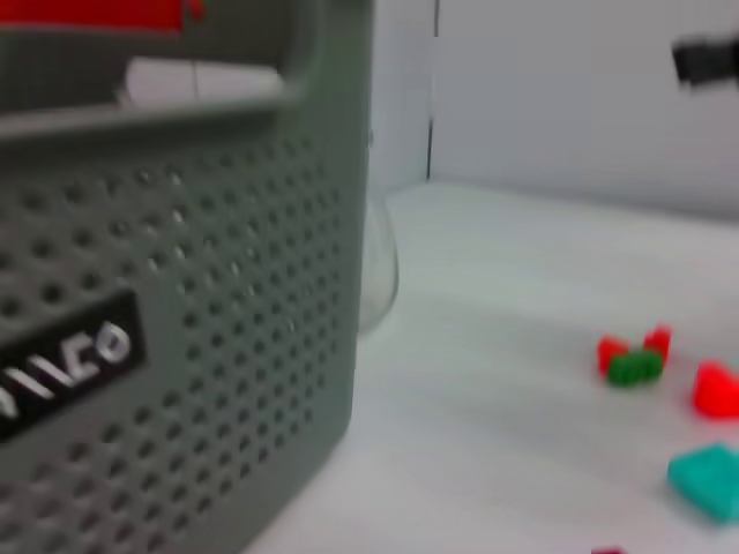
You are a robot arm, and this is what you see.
The bin wall near (174,345) has a depth from the camera of 7.7 inches.
Between pixel (228,163) and pixel (663,72), the one more in the foreground is pixel (228,163).
Of pixel (152,95) and pixel (625,79), the one in front from the camera's view is pixel (152,95).
